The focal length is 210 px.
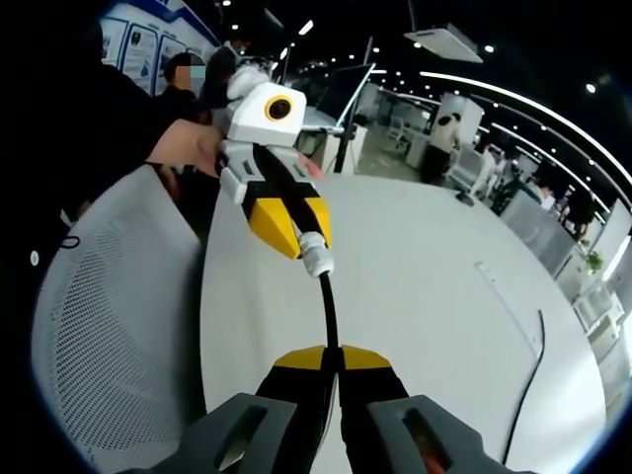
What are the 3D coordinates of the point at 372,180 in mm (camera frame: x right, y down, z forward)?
(165, -222, 677)

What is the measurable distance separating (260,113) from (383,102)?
17.433 ft

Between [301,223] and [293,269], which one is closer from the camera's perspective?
[301,223]

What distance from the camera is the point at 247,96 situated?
0.506 ft

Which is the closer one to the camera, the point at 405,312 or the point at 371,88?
the point at 405,312

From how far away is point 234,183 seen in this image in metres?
0.153

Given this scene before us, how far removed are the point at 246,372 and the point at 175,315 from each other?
0.413 feet

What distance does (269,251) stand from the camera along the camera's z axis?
0.340 meters

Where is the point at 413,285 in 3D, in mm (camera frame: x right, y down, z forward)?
(156, 70, 340)

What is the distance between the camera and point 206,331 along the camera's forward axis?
214 millimetres

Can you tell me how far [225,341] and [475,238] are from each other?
2.269 feet

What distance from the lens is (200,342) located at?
201 millimetres

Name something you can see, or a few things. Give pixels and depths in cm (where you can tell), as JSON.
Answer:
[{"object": "gland", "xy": [316, 256], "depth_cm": 13.9}, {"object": "cable", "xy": [327, 306]}]

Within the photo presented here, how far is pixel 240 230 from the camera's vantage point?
36.5 cm

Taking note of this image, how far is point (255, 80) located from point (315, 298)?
0.282 metres

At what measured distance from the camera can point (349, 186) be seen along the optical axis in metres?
0.597

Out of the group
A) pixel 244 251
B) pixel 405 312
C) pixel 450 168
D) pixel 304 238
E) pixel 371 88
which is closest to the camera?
pixel 304 238

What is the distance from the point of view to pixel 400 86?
3870mm
